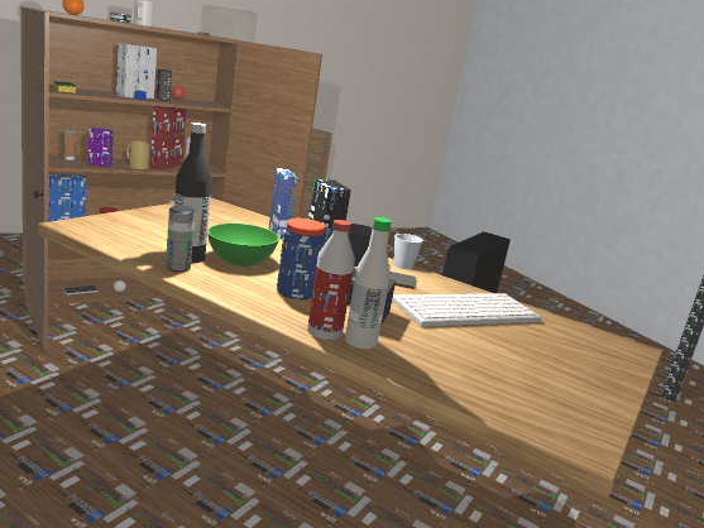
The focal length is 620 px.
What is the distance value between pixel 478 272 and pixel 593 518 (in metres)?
1.139

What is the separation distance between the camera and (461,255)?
278.4cm

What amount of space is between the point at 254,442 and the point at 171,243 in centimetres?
102.0

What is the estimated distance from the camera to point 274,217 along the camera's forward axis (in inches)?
64.87

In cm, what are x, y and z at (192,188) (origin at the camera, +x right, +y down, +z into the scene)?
(-33.8, -16.0, 130.5)

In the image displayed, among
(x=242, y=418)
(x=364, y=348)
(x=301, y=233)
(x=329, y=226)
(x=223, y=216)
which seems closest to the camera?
(x=364, y=348)

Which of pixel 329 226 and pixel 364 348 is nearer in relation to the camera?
pixel 364 348

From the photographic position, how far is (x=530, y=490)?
2077mm

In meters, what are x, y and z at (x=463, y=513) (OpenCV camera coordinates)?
(0.339, 0.762, 1.916)

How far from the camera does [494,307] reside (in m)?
1.358

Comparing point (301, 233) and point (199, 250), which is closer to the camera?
point (301, 233)

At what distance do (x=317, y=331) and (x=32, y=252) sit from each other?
1853 millimetres

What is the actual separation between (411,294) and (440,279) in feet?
0.635

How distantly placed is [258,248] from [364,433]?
1.115 meters

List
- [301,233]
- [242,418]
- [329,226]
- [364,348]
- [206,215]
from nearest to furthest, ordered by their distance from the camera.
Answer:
[364,348]
[301,233]
[206,215]
[329,226]
[242,418]

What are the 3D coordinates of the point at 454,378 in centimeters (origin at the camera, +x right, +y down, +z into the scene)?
(17.3, 19.3, 105.5)

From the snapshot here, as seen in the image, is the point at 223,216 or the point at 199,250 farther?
the point at 223,216

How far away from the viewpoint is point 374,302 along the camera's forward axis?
1077mm

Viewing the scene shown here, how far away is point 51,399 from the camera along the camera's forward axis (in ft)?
6.911

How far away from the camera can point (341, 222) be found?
3.526 feet

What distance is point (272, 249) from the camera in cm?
138.6

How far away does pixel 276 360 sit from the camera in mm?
2623

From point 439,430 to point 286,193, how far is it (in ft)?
3.914
